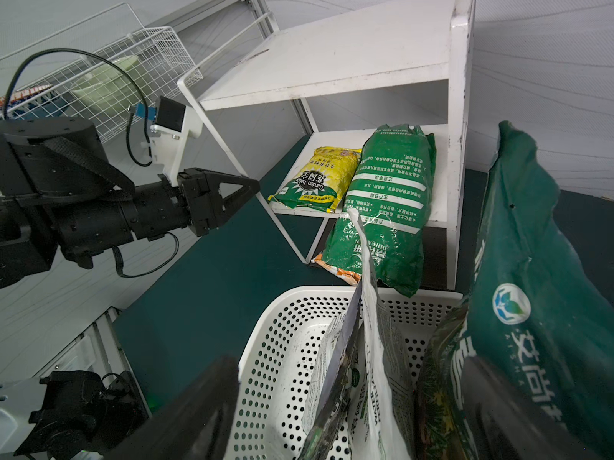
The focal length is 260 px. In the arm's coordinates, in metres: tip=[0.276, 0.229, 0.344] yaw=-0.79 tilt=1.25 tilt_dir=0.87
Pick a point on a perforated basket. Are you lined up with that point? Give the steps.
Perforated basket: at (288, 318)
Spot straight below the gripper: below the picture
Error right in the picture: about -0.173 m
Error up in the picture: about 0.173 m
Picture right, in the arm's axes = (cos(yaw), sin(yaw)) = (cos(-0.79), sin(-0.79)) = (0.704, -0.710)
Picture up, in the arm's axes = (-sin(yaw), cos(yaw)) = (0.710, 0.704)
Move = error right * picture right + error up * picture up = -0.173 * (0.704, -0.710) + 0.173 * (0.710, 0.704) = (0.001, 0.245) m
Goal = tip + move = (0.276, 0.229) + (0.001, 0.245) = (0.277, 0.474) m
Length of the move = sqrt(0.001^2 + 0.245^2) = 0.245 m
Lined up (within 0.02 m)? 0.245 >= 0.02, so no
